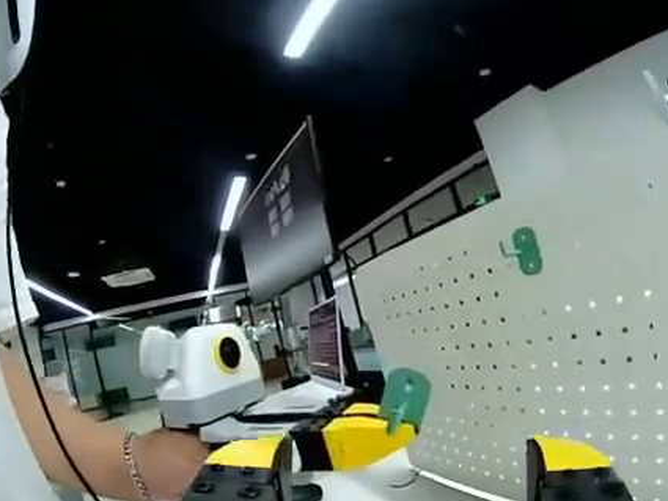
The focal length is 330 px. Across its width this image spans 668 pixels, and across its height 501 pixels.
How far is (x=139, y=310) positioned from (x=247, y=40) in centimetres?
533.1

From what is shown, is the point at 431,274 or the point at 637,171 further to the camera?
the point at 431,274

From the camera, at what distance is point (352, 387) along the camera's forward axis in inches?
32.60

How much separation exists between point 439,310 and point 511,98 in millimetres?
2927

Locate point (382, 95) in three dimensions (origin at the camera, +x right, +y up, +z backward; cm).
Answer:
(36.6, 136.6, -266.0)

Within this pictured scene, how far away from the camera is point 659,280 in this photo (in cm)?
15.5

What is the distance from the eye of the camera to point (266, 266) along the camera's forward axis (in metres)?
1.01

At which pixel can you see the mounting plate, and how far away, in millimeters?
(522, 252), 272 millimeters

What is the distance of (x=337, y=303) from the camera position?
0.86 metres

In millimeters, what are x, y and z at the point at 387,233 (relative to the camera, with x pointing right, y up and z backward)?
(833, 274, -5168)

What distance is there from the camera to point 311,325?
108.4 centimetres

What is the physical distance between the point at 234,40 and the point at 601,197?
2.30 metres

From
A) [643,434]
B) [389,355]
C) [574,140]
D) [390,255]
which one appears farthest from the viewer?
[574,140]

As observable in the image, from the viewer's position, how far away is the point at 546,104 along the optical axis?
2.30 metres

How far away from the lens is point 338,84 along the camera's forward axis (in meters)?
2.48

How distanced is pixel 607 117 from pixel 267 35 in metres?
2.59

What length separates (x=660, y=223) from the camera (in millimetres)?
151

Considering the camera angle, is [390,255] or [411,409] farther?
[390,255]
